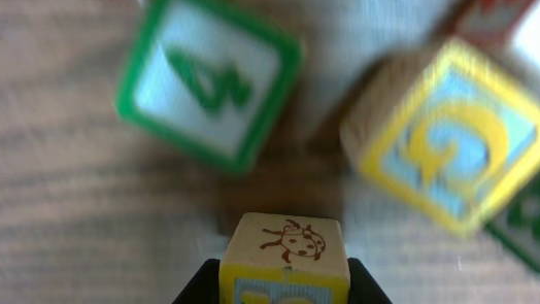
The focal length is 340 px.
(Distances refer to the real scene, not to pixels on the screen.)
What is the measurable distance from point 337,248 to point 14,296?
12.1 cm

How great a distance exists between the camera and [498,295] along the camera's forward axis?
10.7 centimetres

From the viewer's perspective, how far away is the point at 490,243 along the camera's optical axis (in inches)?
4.03

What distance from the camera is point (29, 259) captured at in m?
0.117

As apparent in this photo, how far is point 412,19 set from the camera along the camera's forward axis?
86 millimetres

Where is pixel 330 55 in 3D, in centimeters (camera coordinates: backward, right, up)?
(-9.0, 1.6, 2.6)

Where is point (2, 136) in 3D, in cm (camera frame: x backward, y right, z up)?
(-10.4, -8.3, 0.5)

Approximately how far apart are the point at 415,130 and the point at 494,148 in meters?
0.016

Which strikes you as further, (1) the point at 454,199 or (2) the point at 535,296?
(2) the point at 535,296

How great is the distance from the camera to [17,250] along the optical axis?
11.6cm

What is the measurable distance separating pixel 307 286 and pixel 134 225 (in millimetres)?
65

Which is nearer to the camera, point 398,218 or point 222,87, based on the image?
point 222,87

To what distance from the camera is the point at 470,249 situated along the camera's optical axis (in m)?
0.103

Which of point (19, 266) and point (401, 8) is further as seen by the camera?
point (19, 266)

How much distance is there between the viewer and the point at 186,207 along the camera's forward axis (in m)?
0.106

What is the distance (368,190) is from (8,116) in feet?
0.366

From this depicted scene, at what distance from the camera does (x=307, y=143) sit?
9.8 centimetres

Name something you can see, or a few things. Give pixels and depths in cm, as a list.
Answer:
- ladybug cube (283, 273): 7.3 cm
